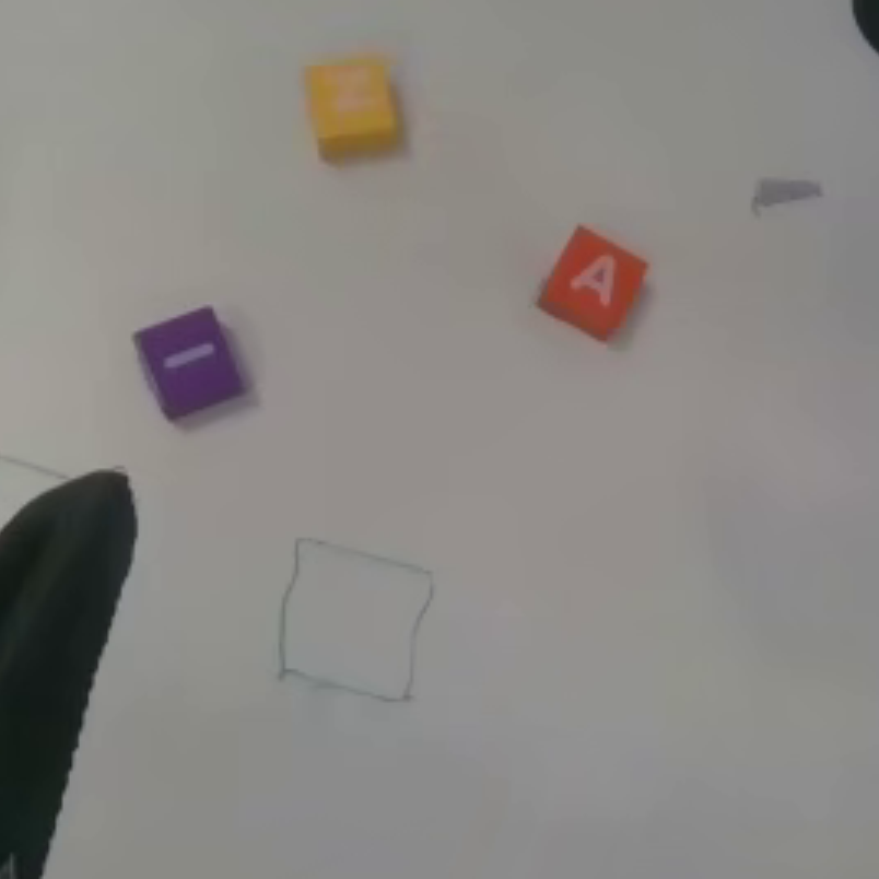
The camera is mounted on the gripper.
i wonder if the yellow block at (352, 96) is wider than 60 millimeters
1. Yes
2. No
2. No
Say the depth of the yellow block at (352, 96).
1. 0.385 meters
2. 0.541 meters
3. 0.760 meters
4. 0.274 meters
1. 0.385 meters
